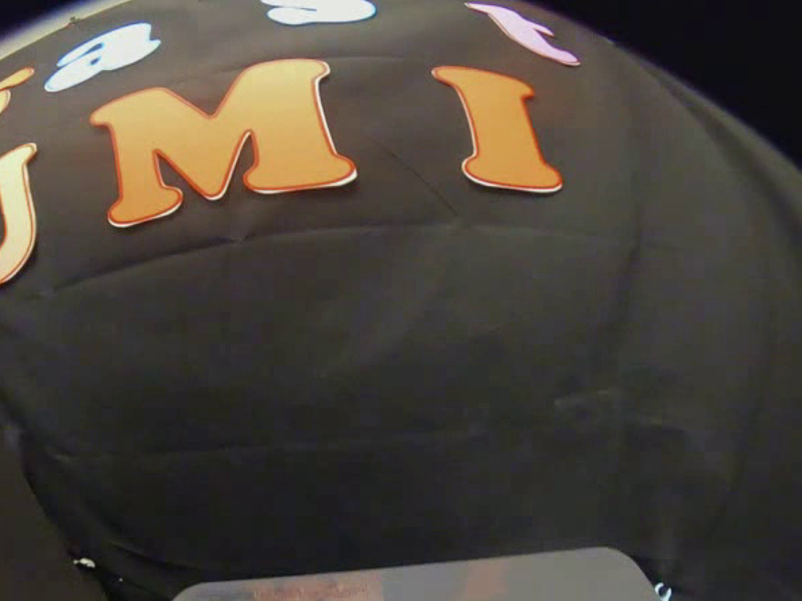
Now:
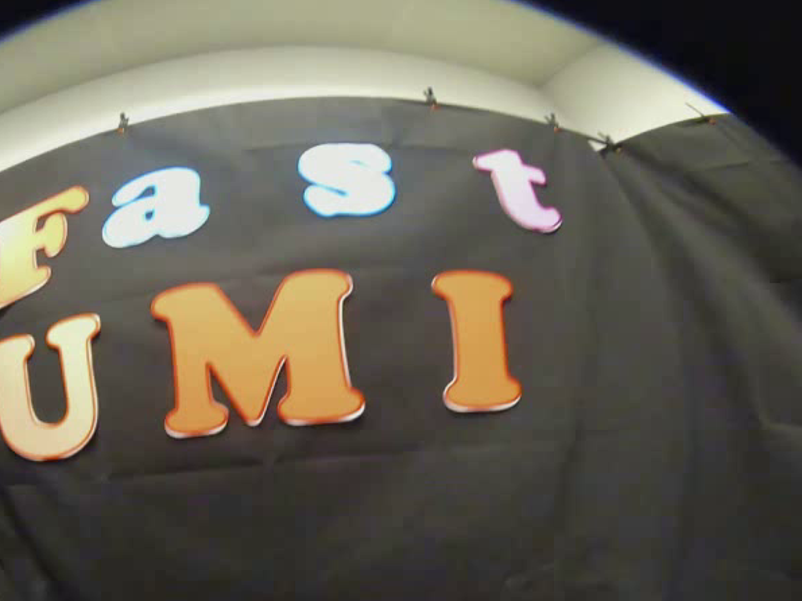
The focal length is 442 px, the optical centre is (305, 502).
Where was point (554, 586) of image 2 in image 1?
[613, 420]
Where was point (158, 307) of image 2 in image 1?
[97, 117]
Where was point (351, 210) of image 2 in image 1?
[325, 20]
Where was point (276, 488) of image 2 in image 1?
[248, 272]
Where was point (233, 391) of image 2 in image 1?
[187, 171]
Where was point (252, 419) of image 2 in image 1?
[212, 194]
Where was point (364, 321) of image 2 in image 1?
[349, 98]
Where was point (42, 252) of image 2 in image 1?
out of view
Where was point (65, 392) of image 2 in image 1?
[3, 218]
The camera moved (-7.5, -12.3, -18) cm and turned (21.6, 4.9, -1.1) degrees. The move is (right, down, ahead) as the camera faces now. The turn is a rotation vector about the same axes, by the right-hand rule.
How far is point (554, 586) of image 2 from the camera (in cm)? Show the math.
Match in image 1: (613, 420)
Lens distortion: too large to triangulate
Depth by eye ≈ 87.0 cm
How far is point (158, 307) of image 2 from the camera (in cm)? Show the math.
Match in image 1: (97, 117)
Lens distortion: too large to triangulate
Depth by eye ≈ 75.7 cm
